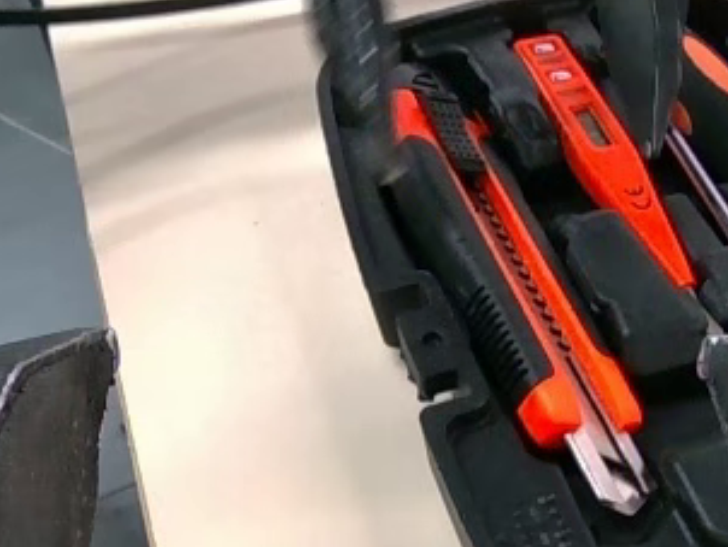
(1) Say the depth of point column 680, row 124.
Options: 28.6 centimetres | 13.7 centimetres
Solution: 28.6 centimetres
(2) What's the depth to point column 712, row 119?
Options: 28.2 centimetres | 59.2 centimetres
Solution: 28.2 centimetres
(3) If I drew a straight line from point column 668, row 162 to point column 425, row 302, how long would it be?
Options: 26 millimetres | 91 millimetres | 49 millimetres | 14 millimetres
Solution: 91 millimetres
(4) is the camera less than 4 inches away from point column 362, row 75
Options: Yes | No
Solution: No
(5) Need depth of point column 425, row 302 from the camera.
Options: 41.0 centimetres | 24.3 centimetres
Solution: 24.3 centimetres
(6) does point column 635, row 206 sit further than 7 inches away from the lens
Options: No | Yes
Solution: Yes
